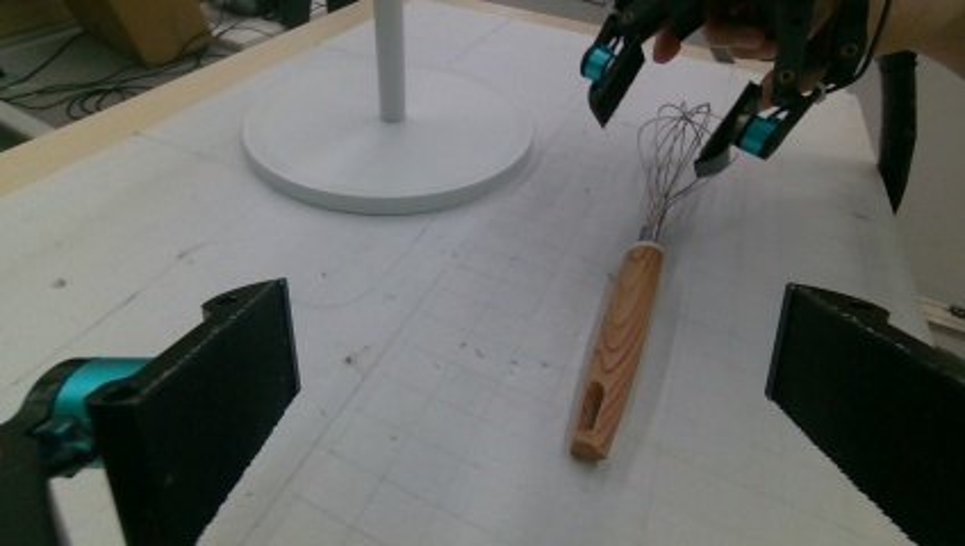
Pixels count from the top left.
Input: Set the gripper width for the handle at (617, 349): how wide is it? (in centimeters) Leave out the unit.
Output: 1.8
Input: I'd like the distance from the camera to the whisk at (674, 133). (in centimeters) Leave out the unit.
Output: 40.7
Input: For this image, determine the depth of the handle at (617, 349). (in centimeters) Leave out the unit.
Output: 21.5
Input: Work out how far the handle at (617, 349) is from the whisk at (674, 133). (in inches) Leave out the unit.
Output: 10.3
